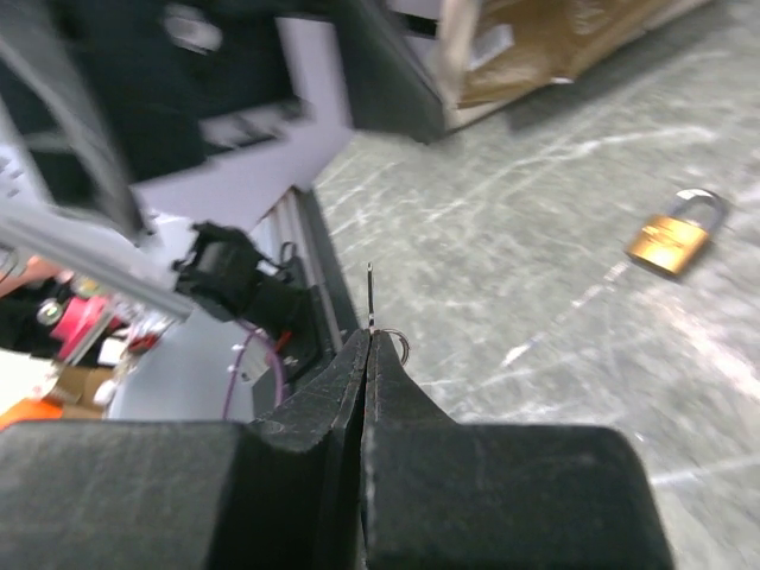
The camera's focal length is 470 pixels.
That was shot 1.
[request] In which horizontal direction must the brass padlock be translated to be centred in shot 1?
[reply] Left.
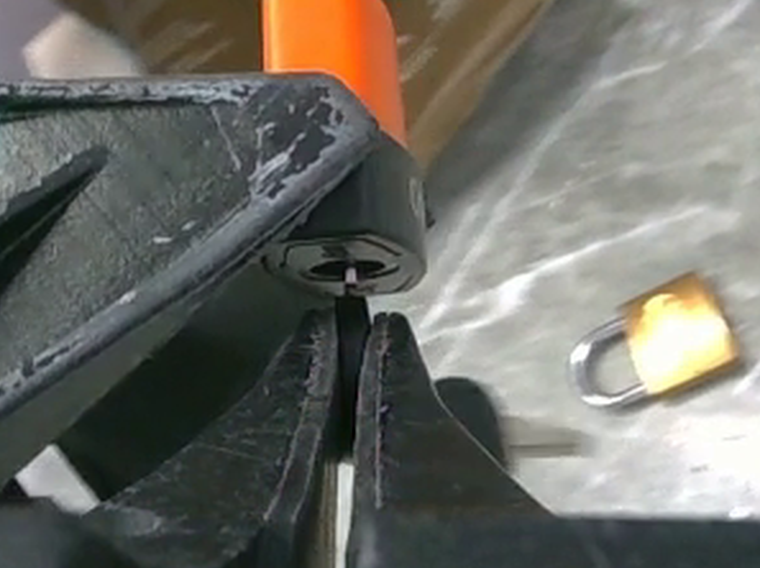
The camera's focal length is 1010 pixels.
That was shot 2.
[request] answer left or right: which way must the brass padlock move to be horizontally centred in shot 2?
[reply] Left.
